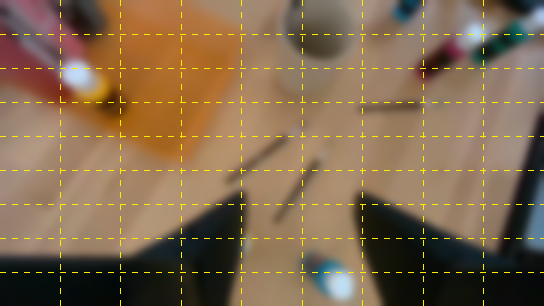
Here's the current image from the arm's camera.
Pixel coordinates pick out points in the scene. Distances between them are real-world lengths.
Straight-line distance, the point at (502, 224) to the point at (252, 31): 478 millimetres.
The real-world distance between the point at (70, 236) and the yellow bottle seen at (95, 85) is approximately 188 millimetres.
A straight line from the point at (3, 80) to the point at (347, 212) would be 432 millimetres long.
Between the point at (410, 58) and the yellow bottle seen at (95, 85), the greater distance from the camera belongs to the point at (410, 58).
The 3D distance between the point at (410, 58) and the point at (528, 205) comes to 292 millimetres.
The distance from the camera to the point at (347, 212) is 382 millimetres.
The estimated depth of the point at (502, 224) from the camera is 411 millimetres.
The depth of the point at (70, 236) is 330 millimetres.
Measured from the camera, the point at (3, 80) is 294 millimetres away.
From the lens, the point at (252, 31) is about 417 millimetres away.
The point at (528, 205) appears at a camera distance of 419 millimetres.
